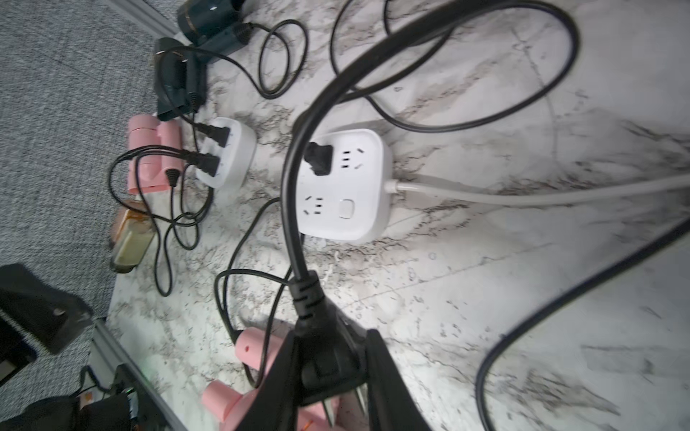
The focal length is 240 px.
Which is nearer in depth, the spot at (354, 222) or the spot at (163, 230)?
spot at (354, 222)

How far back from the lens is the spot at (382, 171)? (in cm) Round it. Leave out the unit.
20

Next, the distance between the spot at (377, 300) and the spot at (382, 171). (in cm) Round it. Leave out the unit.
11

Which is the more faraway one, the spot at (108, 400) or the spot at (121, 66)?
spot at (121, 66)

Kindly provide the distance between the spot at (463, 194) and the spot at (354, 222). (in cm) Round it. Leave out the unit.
9

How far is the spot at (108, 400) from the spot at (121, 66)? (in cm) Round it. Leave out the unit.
72

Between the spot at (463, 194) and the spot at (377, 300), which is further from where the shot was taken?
spot at (377, 300)

